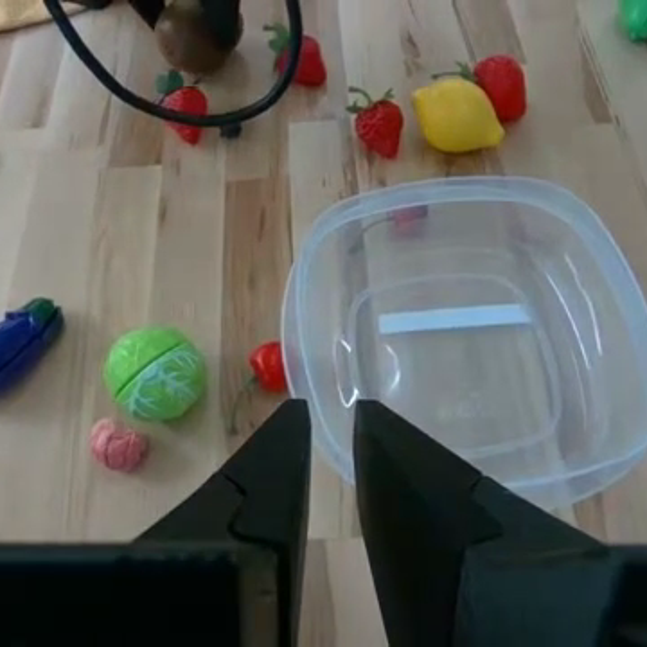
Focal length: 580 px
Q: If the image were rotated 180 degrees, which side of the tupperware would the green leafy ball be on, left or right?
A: right
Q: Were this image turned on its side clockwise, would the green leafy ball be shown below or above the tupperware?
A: above
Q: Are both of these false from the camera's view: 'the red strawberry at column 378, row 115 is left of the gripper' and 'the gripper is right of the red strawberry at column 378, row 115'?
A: yes
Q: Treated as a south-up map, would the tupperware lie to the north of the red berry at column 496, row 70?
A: yes
